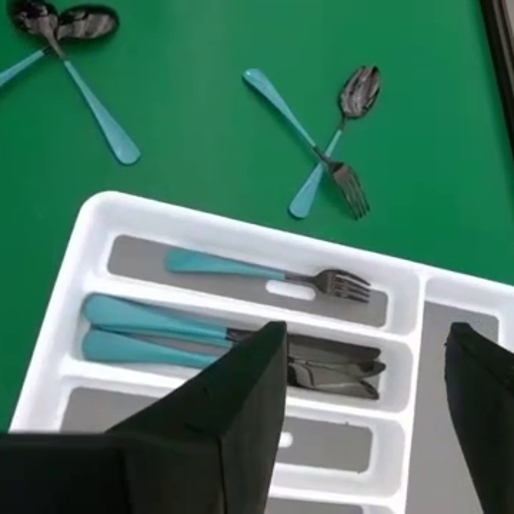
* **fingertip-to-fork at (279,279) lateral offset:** 5 cm left
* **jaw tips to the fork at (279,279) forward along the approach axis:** 25 cm
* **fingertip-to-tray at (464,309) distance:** 34 cm
